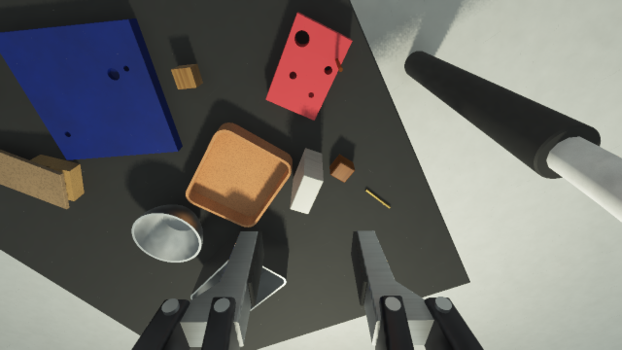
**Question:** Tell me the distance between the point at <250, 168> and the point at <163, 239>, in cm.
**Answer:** about 22 cm

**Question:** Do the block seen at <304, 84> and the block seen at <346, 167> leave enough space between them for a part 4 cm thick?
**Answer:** yes

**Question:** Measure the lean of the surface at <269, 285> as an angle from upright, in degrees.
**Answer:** about 0 degrees

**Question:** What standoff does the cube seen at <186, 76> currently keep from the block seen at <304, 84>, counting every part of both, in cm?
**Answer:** about 9 cm

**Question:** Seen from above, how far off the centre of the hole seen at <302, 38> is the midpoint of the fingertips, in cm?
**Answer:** about 5 cm

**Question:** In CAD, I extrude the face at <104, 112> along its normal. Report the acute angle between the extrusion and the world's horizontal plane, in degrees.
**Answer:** about 90 degrees

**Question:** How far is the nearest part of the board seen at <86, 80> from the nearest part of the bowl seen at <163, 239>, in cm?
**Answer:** about 9 cm

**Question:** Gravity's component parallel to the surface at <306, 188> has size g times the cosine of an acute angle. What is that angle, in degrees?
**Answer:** about 90 degrees

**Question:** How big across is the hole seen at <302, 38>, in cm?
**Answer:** about 2 cm

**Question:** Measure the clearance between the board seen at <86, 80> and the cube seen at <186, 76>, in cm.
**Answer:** about 3 cm

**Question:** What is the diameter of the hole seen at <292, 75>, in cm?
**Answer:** about 1 cm

